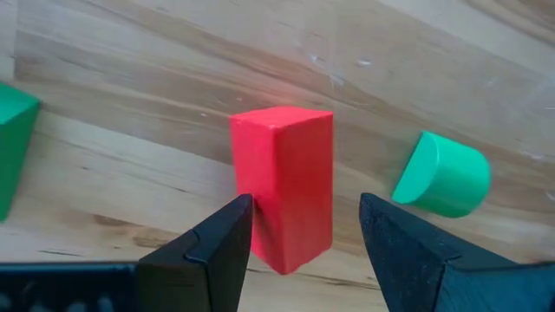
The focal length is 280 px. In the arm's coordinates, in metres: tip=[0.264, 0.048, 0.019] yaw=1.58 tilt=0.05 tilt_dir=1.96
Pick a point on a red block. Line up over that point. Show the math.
Red block: at (286, 195)
Where the gripper would land: (310, 204)
Offset right in the image ≈ -0.009 m
Offset up in the image ≈ 0.006 m
Image right, in the arm's axes = (cos(yaw), sin(yaw)) = (cos(1.58), sin(1.58)) = (-0.009, 1.000)
Image up, in the arm's axes = (-sin(yaw), cos(yaw)) = (-1.000, -0.009)
Move = offset right × image right + offset up × image up = -0.009 × (-0.009, 1.000) + 0.006 × (-1.000, -0.009) = (-0.006, -0.009) m
Target = tip + move = (0.264, 0.048) + (-0.006, -0.009) = (0.258, 0.039) m
Length of the move = √((-0.006)² + (-0.009)²) = 0.011 m
Lined up before the move (within 0.02 m)? 0.011 < 0.02, so yes
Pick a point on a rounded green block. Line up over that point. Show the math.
Rounded green block: at (444, 176)
Where the gripper would land: (310, 204)
Offset right in the image ≈ 0.063 m
Offset up in the image ≈ 0.002 m
Image right, in the arm's axes = (cos(yaw), sin(yaw)) = (cos(1.58), sin(1.58)) = (-0.009, 1.000)
Image up, in the arm's axes = (-sin(yaw), cos(yaw)) = (-1.000, -0.009)
Move = offset right × image right + offset up × image up = 0.063 × (-0.009, 1.000) + 0.002 × (-1.000, -0.009) = (-0.003, 0.063) m
Target = tip + move = (0.264, 0.048) + (-0.003, 0.063) = (0.261, 0.111) m
Length of the move = √((-0.003)² + 0.063²) = 0.063 m
Lined up before the move (within 0.02 m)? 0.063 ≥ 0.02, so no
